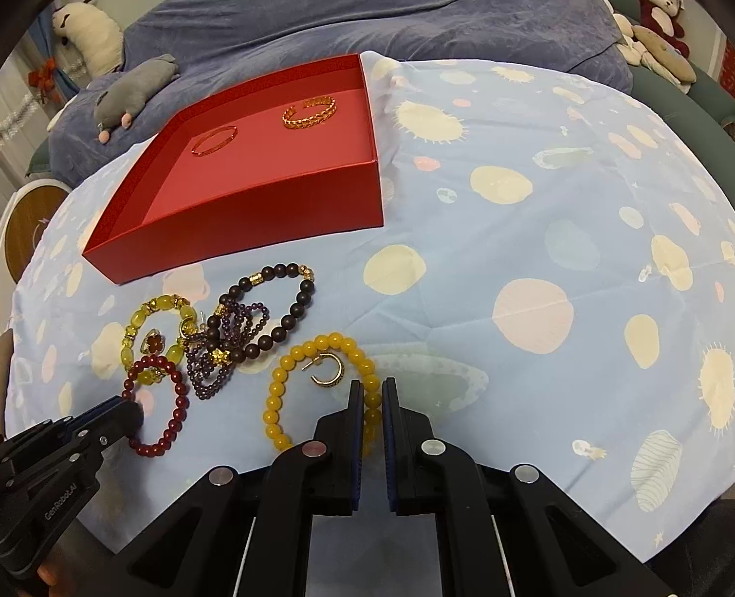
depth from camera for the point at (337, 197)
Measure in inches. Estimated at 6 inches.
depth from camera for the point at (581, 329)
Measure in inches. Estimated at 5 inches.
depth from camera for the point at (204, 481)
Measure in inches. Estimated at 2 inches.
depth from camera for the point at (444, 80)
Measure in inches. Estimated at 12 inches.
depth from camera for the point at (596, 304)
Measure in inches. Estimated at 5 inches.
depth from camera for the point at (145, 415)
Measure in inches. Estimated at 6 inches.
